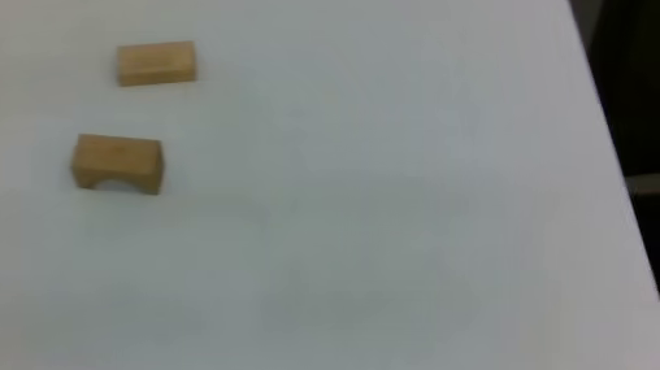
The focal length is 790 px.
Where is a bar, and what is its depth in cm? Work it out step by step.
Pixel: (156, 61)
Endpoints: (117, 66), (195, 61)
Apparent size = sqrt((195 - 117)^2 + (66 - 61)^2) = 78 px
True size: about 6.1 cm
Depth = focal length * true size / apparent size = 790 * 6.1 / 78 = 61.8 cm
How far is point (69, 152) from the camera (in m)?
0.591
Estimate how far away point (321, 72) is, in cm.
62.2
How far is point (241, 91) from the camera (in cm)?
61.5
